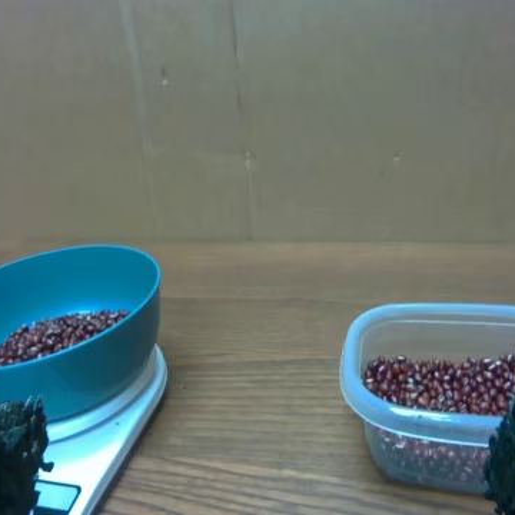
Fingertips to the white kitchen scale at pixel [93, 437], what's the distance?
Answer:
I'd put it at 26.5 cm.
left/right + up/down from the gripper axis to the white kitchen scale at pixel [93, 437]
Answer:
It's 12.4 cm to the left and 17.0 cm down in the gripper's frame.
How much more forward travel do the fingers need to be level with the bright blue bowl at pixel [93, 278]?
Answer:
It's 28.7 cm.
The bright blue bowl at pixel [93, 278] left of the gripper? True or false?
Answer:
true
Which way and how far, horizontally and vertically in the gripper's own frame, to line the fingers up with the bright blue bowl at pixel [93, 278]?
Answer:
The in-plane displacement from the gripper axis to the bright blue bowl at pixel [93, 278] amounts to 16.0 cm to the left and 11.5 cm down.
